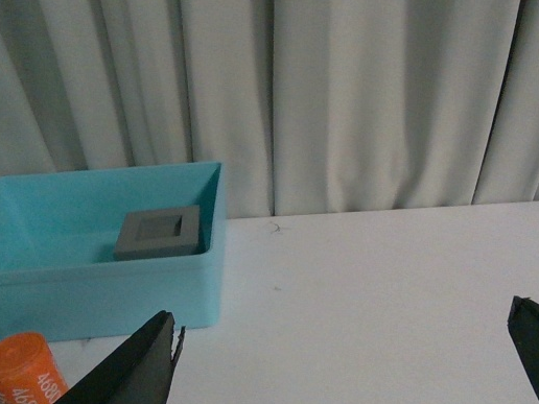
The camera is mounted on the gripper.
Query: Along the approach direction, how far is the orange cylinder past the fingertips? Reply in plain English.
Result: Something like 13.8 centimeters.
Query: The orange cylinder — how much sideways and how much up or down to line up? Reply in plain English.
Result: About 21.6 centimeters to the left and 19.6 centimeters down.
